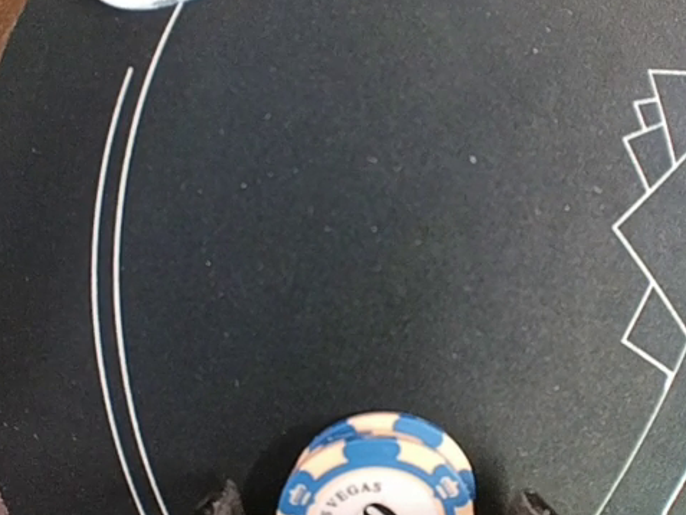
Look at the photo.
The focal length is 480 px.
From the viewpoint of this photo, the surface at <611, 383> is 4 inches away.
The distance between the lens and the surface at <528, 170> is 4 inches.
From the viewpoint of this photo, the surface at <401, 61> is 4 inches away.
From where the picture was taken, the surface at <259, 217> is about 4 inches away.
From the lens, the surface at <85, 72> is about 4 inches away.
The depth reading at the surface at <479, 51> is 4 inches.
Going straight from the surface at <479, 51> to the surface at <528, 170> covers 1 inch.
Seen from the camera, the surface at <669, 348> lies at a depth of 4 inches.
